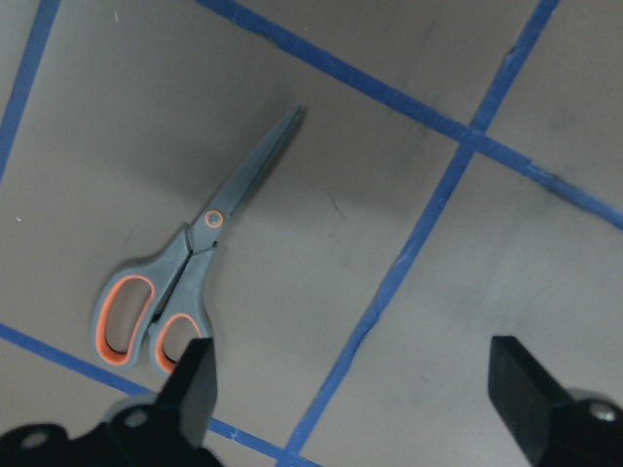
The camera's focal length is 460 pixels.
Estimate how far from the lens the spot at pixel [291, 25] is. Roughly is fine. 25 cm
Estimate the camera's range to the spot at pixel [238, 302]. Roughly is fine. 28 cm
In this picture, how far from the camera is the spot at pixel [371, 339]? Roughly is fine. 29 cm
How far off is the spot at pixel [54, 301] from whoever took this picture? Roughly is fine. 28 cm
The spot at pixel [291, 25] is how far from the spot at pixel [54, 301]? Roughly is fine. 22 cm
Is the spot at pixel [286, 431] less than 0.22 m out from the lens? No
